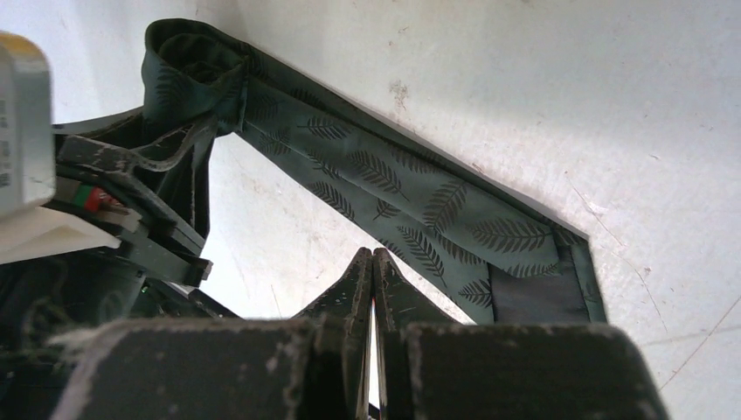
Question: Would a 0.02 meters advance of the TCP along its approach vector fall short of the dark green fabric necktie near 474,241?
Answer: Yes.

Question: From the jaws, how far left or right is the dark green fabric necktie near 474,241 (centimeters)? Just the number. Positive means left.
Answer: -5.3

